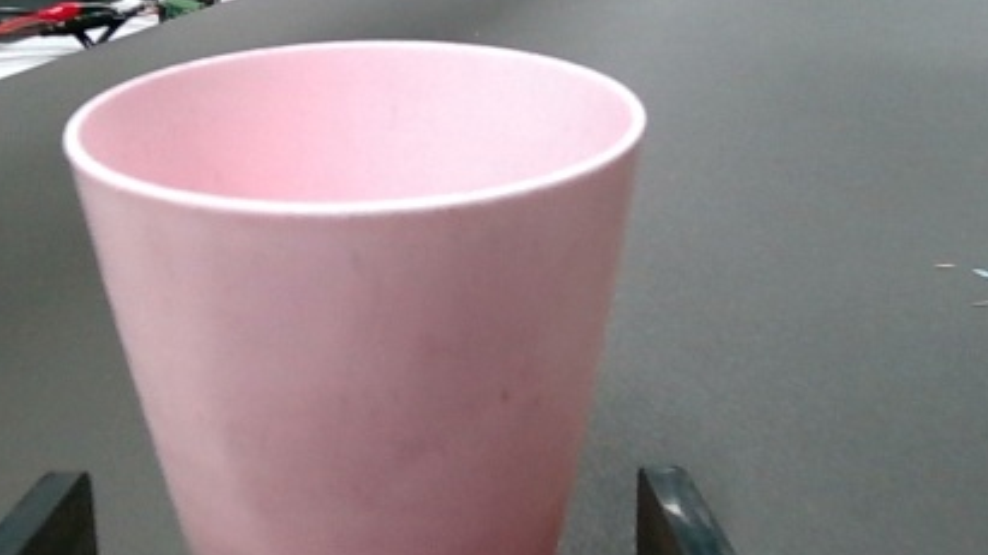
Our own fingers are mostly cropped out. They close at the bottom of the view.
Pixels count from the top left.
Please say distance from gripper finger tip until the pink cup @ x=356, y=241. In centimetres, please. about 9.1 centimetres
